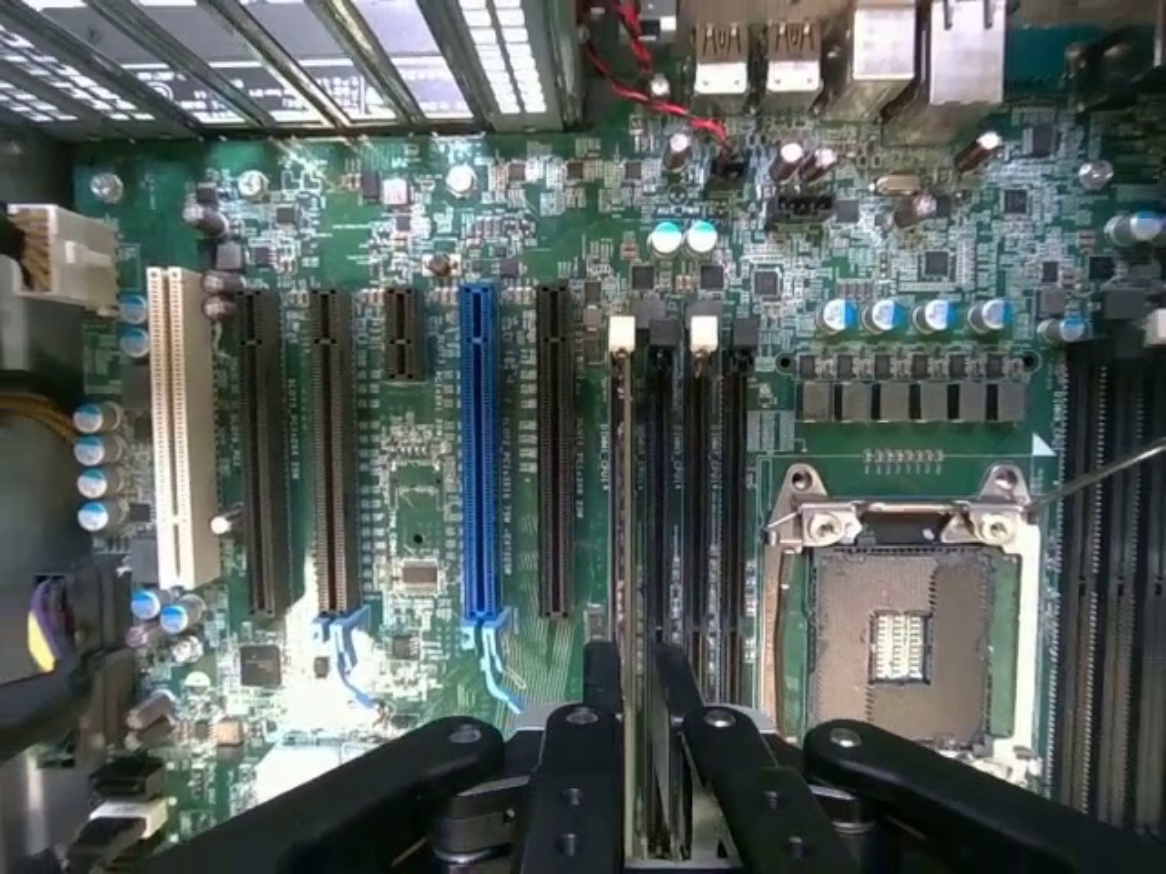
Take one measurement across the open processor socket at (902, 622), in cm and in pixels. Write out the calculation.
Real span ≈ 7.6 cm
Opposite edges: (766, 621), (1038, 623)
Apparent span = √((1038 − 766)² + (623 − 621)²) = 272 px
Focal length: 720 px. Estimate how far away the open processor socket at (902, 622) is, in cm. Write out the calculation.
Distance = focal length × real span ÷ apparent span = 720 × 7.6 ÷ 272 = 20.1 cm
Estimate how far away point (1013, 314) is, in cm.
19.3
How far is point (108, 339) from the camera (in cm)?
20.1
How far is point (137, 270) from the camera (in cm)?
20.0
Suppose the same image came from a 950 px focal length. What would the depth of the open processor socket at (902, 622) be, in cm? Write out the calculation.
Distance = focal length × real span ÷ apparent span = 950 × 7.6 ÷ 272 = 26.5 cm
